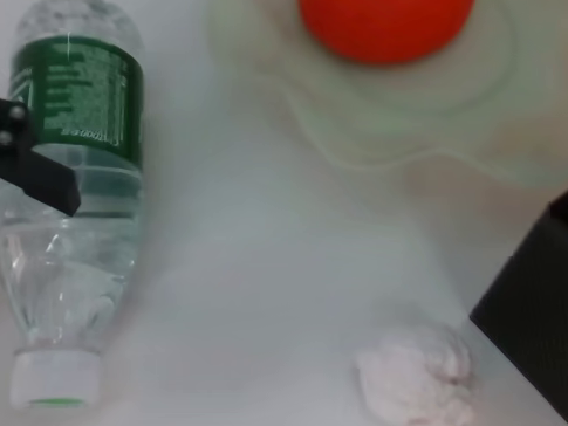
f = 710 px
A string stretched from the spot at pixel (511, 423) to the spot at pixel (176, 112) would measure 21 cm.
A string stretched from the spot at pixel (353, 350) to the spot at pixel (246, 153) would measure 11 cm.
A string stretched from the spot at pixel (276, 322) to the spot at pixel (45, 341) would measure 9 cm.
